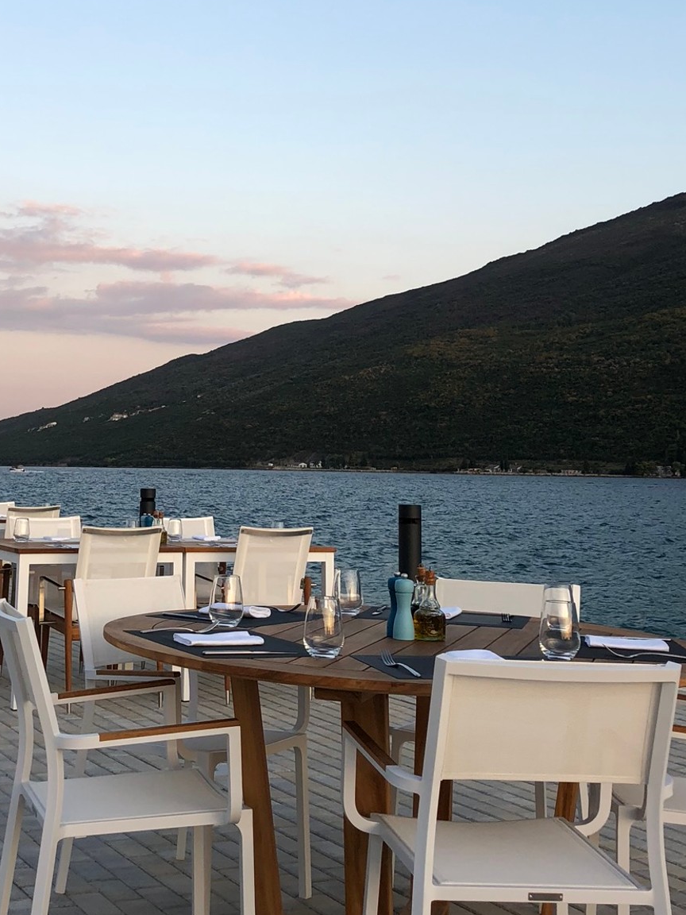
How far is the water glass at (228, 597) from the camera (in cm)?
377.5
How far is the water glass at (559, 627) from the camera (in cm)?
285.0
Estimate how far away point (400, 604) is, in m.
3.248
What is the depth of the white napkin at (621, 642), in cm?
315.0
